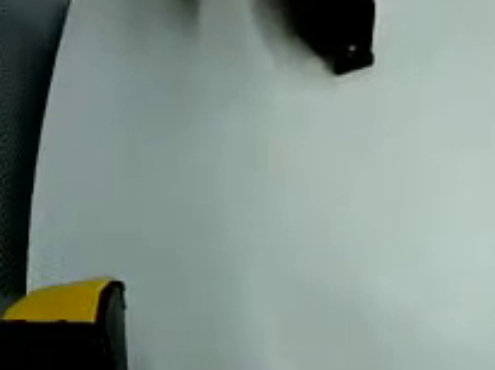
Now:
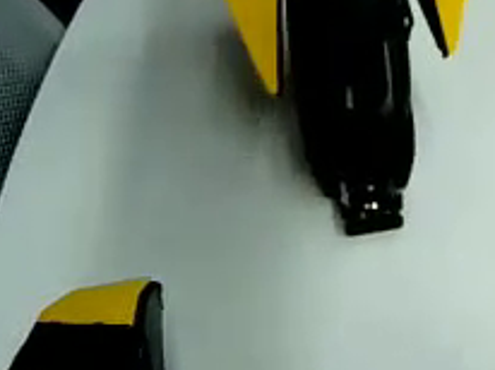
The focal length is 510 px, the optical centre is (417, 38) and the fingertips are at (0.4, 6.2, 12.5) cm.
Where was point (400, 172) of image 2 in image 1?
[369, 23]
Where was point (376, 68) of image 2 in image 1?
out of view
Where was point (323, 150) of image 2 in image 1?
[312, 15]
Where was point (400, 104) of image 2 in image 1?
out of view
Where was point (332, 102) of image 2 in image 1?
out of view
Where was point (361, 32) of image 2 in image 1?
out of view
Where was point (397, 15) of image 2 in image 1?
out of view
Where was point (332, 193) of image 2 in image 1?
[319, 47]
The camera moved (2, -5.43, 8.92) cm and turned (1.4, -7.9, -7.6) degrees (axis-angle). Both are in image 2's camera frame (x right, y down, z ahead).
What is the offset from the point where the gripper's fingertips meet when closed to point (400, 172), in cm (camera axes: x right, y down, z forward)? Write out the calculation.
In image 1: (369, 23)
Lens distortion: small
Corrected for the turn = (369, 23) rotated by (-1.4, 7.9, 7.6) degrees = (441, 34)
Parallax in y = 34 − 172 = -138 px
Pixels from centre = 34 − 38 = -4 px
Depth = (focal length × move down − pixels from centre × move ahead) ÷ parallax = (510 × (-5.43) − (-4) × 8.92) ÷ (-138) = (-2769.3 − (-35.68)) ÷ (-138) = -2733.62 ÷ (-138) = 19.8 cm
Right of the camera = (x − centre x) × depth ÷ focal length = (400 − 417) × 19.8 ÷ 510 = -0.7 cm
Down from the camera = (y − centre y) × depth ÷ focal length = (172 − 38) × 19.8 ÷ 510 = 5.2 cm
From the fingertips = (right, down, depth) − fingertips = (-0.7, 5.2, 19.8) − (0.4, 6.2, 12.5) = (-1.1, -1.0, 7.3) cm
Between the fingers? no
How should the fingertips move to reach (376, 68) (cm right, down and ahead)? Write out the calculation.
In image 1: out of view, so can't triangulate
Depth ≈ 19.0 cm
Right of the camera = (x − centre x) × depth ÷ focal length = (376 − 417) × 19.0 ÷ 510 = -1.5 cm
Down from the camera = (y − centre y) × depth ÷ focal length = (68 − 38) × 19.0 ÷ 510 = 1.1 cm
From the fingertips = (right, down, depth) − fingertips = (-1.5, 1.1, 19.0) − (0.4, 6.2, 12.5) = (-1.9, -5.1, 6.5) cm
Between the fingers? no
